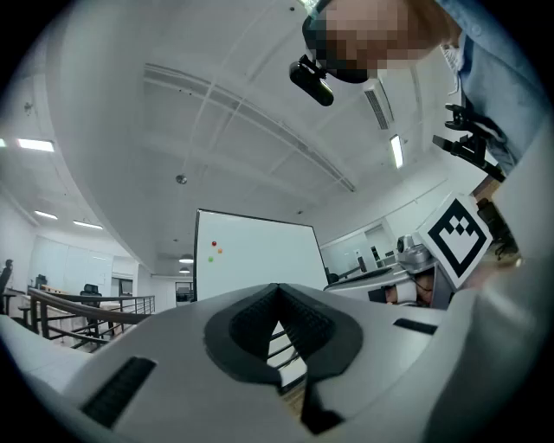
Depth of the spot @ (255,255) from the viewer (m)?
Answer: Approx. 0.92 m
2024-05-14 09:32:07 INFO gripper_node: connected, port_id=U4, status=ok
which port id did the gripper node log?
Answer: The gripper node logged port id U4.
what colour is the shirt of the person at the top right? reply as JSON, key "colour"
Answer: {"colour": "blue"}
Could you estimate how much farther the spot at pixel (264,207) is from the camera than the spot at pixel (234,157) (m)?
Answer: Approx. 1.62 m
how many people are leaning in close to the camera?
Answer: just one
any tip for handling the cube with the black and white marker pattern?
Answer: Hold it by its edges so the printed pattern stays clean and unobstructed.
